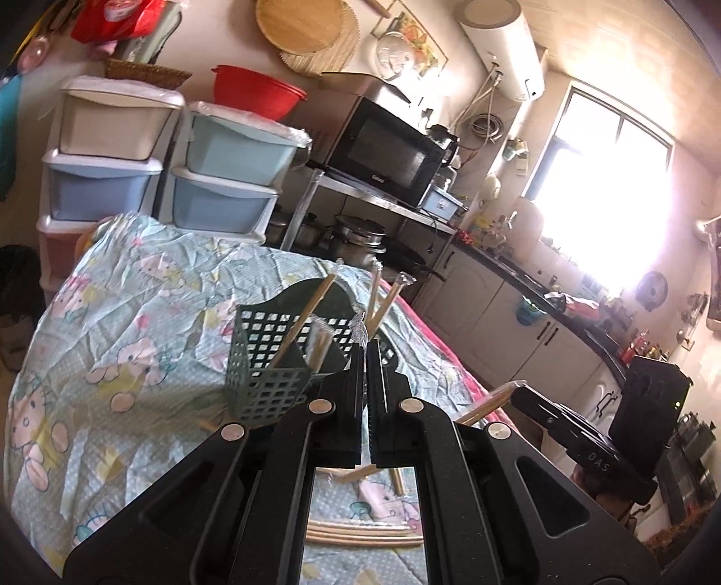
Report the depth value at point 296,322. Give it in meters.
0.273 m or so.
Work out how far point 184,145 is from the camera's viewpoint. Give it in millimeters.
The depth is 508 mm.
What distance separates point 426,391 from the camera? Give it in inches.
Around 17.6 in.
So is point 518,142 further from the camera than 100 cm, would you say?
Yes
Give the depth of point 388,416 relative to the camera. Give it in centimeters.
7.6 cm, roughly.
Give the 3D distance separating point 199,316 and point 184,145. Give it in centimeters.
approx 45.1 cm
